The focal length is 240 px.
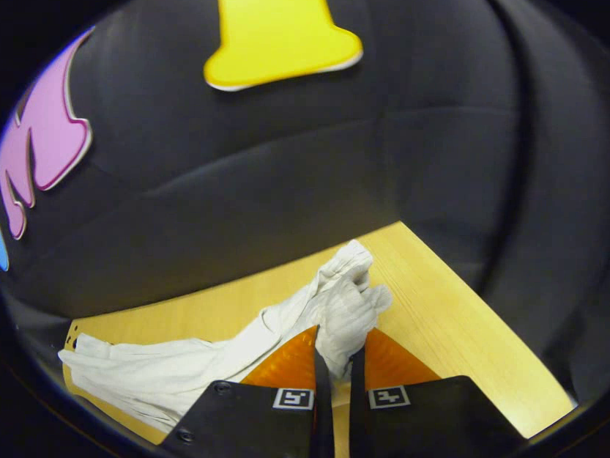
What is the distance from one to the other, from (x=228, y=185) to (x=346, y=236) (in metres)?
0.193

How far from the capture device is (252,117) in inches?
7.62

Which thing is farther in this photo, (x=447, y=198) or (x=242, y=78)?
(x=447, y=198)

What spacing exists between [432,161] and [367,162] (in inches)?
4.33

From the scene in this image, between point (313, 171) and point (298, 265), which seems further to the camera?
point (298, 265)

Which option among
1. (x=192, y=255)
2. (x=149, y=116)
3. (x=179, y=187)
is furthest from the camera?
(x=192, y=255)

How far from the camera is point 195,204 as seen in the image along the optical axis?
0.237m

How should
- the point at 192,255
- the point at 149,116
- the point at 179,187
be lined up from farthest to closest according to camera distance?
the point at 192,255, the point at 179,187, the point at 149,116

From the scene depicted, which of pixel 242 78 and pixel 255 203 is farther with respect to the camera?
pixel 255 203

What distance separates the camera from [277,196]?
0.262m

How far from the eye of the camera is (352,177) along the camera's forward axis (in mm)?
271

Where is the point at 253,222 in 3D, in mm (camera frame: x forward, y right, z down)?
(279, -63, -9)

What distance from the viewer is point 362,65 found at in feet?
0.589

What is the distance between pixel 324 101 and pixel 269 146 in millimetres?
75

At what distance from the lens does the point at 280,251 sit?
1.091ft

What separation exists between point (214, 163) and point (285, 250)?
173mm

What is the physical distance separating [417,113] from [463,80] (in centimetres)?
11.3

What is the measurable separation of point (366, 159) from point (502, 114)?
0.301 meters

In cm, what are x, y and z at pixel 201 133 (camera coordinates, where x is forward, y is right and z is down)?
(18.9, -10.0, -9.9)

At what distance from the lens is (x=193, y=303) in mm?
369

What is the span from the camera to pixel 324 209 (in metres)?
0.295

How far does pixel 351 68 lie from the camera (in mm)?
181

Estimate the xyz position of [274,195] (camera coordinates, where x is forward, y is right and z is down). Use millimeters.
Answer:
(260, -35, -43)
